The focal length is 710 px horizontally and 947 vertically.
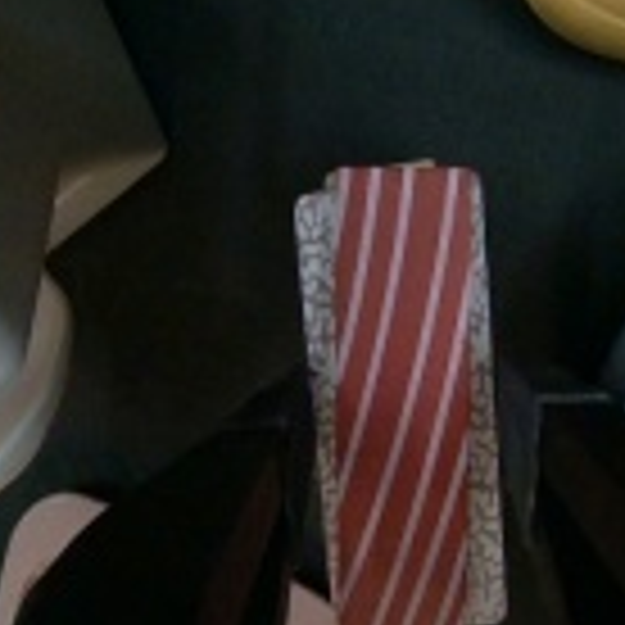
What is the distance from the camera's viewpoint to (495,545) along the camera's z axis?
0.425 ft

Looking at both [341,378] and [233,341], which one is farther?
[233,341]

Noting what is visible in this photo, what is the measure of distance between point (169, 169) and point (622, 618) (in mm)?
130

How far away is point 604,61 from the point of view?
0.164 meters

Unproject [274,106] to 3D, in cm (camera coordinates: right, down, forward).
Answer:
(-0.9, -3.8, 17.8)

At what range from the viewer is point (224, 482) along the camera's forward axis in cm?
9.8

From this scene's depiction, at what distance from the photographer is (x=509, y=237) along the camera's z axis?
6.79 inches

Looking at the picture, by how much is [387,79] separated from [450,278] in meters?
0.064

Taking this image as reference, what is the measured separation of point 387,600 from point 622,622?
0.138 feet

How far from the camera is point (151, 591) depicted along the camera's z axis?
0.077 meters

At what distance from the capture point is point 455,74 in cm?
17.0

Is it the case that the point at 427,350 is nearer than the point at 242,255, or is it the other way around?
the point at 427,350

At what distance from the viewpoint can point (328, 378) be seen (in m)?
0.129

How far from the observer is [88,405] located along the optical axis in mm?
194

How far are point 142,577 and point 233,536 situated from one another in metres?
0.012

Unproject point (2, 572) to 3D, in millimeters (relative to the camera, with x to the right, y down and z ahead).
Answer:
(-82, 52, 196)

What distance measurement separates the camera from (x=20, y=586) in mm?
195

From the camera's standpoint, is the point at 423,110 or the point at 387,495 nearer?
the point at 387,495

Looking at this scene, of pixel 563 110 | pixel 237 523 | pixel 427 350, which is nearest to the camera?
pixel 237 523

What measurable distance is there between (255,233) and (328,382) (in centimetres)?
6.1

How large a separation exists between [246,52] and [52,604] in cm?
12.4

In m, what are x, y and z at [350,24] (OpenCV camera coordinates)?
(0.010, -0.053, 0.173)

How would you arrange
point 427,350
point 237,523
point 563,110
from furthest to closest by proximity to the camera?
point 563,110 → point 427,350 → point 237,523
